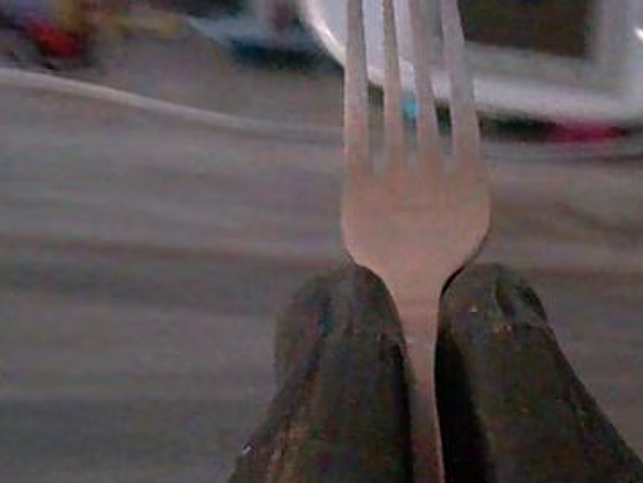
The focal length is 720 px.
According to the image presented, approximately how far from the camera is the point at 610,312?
0.251m

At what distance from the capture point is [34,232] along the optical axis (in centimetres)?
28.5

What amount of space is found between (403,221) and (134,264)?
177mm

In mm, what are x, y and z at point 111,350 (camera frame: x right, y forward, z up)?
(-61, 214, -32)

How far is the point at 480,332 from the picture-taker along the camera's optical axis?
0.248 feet

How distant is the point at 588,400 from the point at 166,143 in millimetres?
357

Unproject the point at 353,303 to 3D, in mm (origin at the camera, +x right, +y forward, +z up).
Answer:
(4, 79, -7)

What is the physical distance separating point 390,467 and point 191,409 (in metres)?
0.138

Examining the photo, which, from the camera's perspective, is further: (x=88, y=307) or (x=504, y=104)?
(x=504, y=104)

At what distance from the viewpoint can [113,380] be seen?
20.0cm

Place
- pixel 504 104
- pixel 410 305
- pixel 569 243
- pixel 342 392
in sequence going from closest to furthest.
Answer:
pixel 342 392
pixel 410 305
pixel 569 243
pixel 504 104

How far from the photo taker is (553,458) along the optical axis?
6.0 centimetres

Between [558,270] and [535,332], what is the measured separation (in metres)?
0.217

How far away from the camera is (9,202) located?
1.020 ft

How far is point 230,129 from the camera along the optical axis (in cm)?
42.8

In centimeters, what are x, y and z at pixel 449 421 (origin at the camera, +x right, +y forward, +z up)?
(1.3, 7.4, -1.9)

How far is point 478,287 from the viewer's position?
3.39 inches

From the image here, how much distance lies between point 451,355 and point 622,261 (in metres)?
0.243

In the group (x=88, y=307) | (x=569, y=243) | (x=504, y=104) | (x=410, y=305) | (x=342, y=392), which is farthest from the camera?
(x=504, y=104)

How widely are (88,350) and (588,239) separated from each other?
0.211 meters

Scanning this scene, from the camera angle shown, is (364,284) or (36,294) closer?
(364,284)

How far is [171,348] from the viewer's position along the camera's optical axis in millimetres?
216

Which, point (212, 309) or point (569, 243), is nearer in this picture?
point (212, 309)
